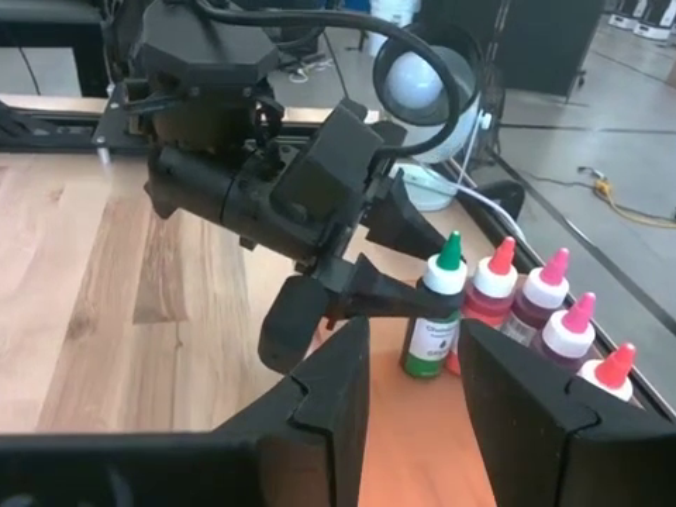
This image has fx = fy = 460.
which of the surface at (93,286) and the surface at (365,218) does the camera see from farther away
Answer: the surface at (93,286)
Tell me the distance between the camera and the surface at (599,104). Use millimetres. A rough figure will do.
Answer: 3961 millimeters
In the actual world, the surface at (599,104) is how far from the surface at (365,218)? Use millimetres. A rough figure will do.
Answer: 4517 millimeters
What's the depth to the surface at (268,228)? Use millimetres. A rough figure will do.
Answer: 284 millimeters
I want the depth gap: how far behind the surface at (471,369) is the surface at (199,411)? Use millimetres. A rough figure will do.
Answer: 213 millimeters
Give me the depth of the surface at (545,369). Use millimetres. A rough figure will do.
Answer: 74 millimeters
